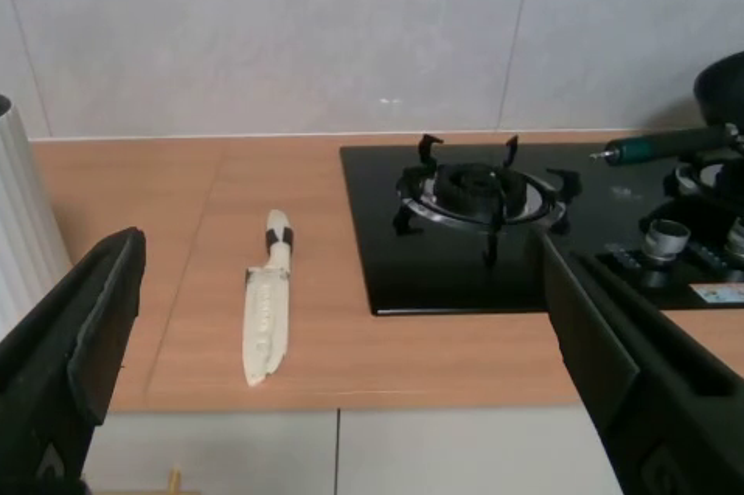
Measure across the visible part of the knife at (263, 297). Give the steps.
Actual span: about 3.9 cm
Edges: (246, 297), (288, 299)
Span in the image = sqrt((288 - 246)^2 + (299 - 297)^2) = 42 px
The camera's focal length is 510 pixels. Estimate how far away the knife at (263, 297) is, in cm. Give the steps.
Depth = focal length * actual span / span in the image = 510 * 3.9 / 42 = 47.4 cm
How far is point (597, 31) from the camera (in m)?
0.836
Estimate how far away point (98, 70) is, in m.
0.841
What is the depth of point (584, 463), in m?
0.520
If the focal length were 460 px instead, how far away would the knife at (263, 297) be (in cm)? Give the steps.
Depth = focal length * actual span / span in the image = 460 * 3.9 / 42 = 42.7 cm
